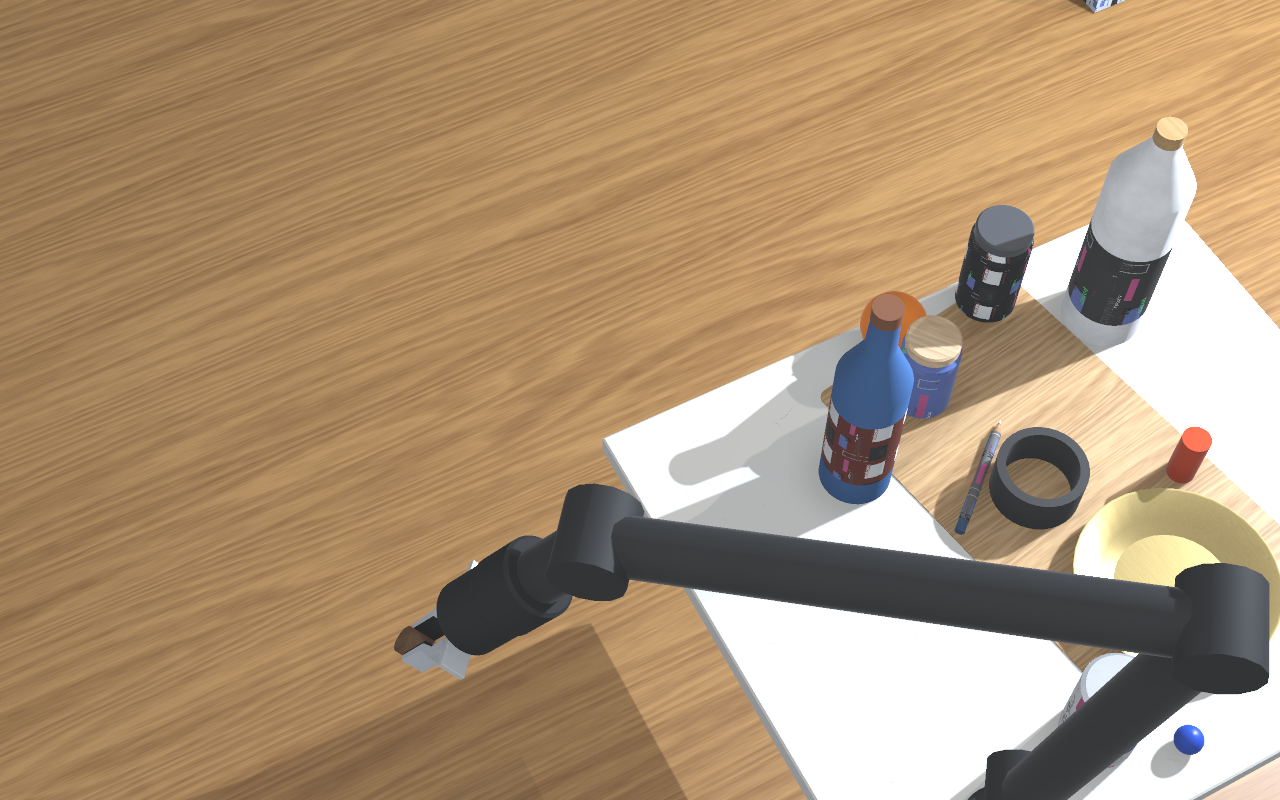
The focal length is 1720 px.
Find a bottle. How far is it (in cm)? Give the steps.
Location: (1130, 237)
Endpoints: (1093, 213), (1172, 247)
Size in the image = sqrt((1172 - 1093)^2 + (247 - 213)^2) = 86 px
Actual size ≈ 8.6 cm
Distance from the camera = focal length * actual size / size in the image = 1720 * 8.6 / 86 = 172.0 cm
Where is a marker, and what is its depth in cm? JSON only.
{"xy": [978, 480], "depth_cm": 180.2}
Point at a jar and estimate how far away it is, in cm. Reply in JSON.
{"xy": [932, 363], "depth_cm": 176.3}
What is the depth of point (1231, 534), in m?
1.76
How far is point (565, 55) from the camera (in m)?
3.15
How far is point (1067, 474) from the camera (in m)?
1.81
